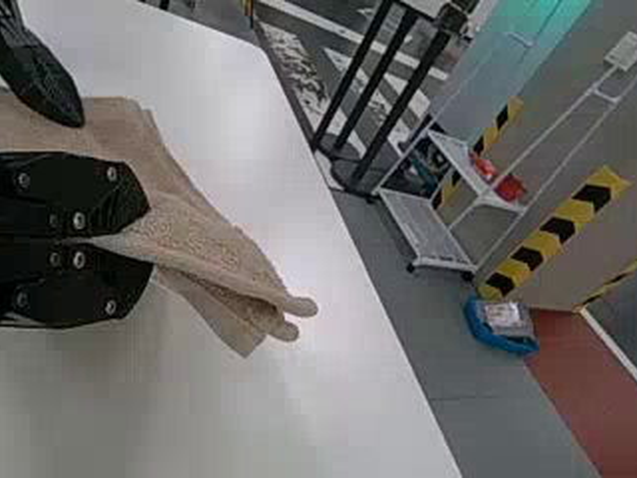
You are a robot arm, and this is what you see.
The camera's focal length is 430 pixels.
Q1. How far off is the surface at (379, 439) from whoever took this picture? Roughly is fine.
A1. 13 in.

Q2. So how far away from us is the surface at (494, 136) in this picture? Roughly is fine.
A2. 91 in.

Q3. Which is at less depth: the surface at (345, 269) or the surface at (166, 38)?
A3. The surface at (345, 269).

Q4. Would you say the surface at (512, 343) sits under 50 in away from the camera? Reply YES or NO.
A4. NO.

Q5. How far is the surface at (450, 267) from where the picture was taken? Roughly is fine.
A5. 89 in.

